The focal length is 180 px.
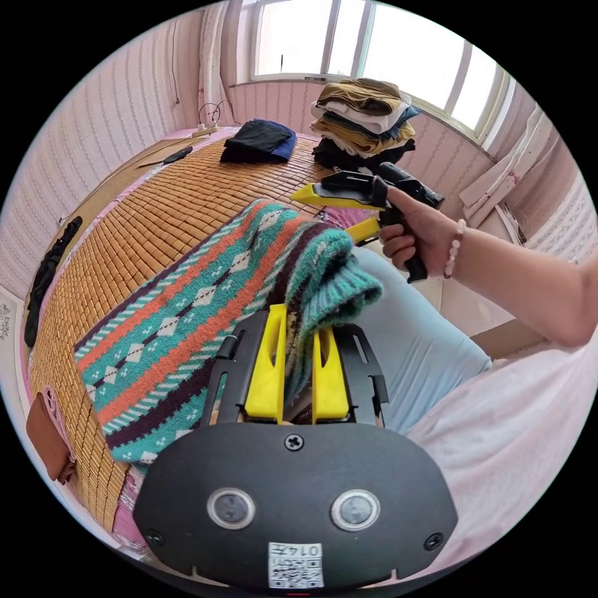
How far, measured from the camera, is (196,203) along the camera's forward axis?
412mm

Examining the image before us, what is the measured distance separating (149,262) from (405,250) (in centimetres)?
51.3

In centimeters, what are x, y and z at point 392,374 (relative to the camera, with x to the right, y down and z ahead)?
(12.0, 9.0, 20.4)

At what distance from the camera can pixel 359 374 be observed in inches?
2.93

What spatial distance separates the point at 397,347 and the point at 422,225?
0.528 feet

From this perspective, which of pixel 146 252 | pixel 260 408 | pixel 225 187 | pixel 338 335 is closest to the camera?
pixel 260 408

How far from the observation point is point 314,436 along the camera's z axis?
47 mm

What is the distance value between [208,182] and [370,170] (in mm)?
543

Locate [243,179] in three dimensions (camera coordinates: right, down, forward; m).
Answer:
(-0.185, -0.404, 0.460)

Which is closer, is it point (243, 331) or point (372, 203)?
point (243, 331)

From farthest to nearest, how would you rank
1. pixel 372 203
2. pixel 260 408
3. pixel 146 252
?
1. pixel 146 252
2. pixel 372 203
3. pixel 260 408

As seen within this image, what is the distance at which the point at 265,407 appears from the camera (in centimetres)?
6.2

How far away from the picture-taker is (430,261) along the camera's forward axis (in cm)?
17.8

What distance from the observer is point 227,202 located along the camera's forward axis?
0.410 metres

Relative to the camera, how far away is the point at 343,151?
1.451 feet

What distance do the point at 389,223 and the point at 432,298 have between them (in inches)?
43.78

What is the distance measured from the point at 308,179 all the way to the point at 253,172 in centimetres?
19.1

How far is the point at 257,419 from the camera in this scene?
6.0 centimetres

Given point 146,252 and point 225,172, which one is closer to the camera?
point 146,252

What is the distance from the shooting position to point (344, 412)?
0.201 ft

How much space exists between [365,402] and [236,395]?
5.3cm

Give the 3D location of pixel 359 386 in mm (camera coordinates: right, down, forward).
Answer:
(25, 35, 69)

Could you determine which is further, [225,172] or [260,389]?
[225,172]
